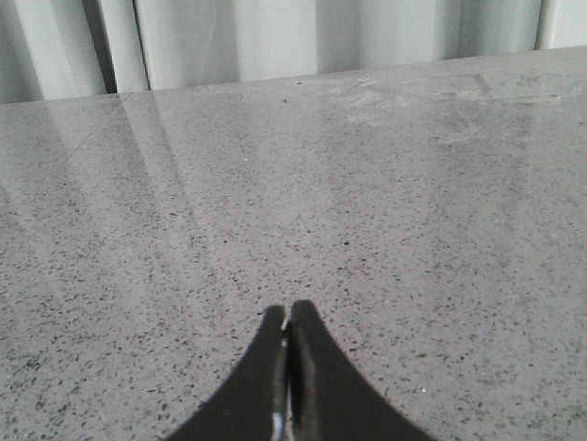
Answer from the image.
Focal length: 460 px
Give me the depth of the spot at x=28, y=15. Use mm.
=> Estimated at 580 millimetres.
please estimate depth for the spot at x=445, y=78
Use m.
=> 0.548 metres or so.
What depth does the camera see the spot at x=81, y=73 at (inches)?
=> It's about 24.2 inches away.
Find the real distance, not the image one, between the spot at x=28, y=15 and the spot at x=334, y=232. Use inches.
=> 21.1 inches
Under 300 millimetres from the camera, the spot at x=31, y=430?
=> Yes
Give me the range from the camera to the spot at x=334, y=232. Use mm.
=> 282 millimetres, roughly.
